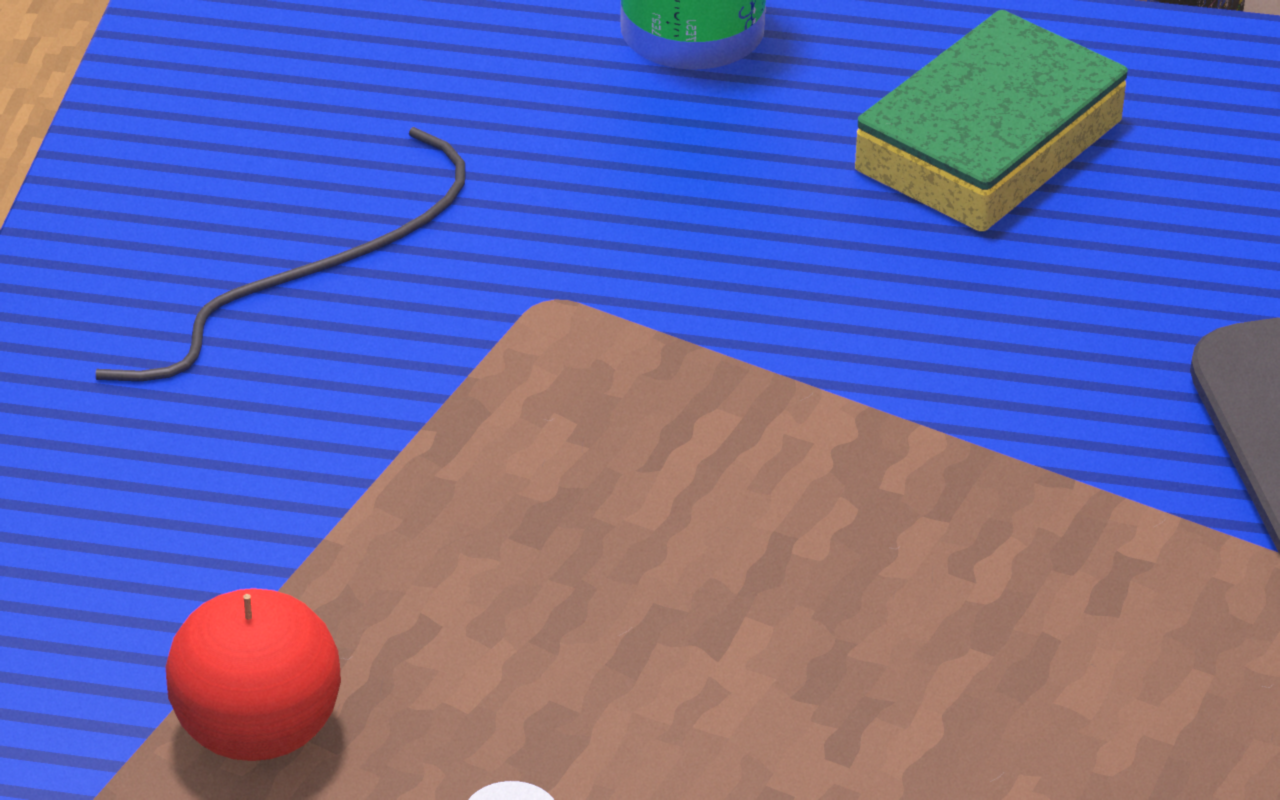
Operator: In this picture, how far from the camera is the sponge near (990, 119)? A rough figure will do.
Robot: 158 centimeters
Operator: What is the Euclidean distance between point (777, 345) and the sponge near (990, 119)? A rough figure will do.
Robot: 15 centimeters
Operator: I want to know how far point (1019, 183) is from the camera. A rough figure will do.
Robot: 157 centimeters
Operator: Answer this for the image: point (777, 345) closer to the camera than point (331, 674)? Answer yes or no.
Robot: No
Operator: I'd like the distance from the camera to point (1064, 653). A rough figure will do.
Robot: 137 centimeters
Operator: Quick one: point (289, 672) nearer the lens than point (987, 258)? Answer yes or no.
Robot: Yes
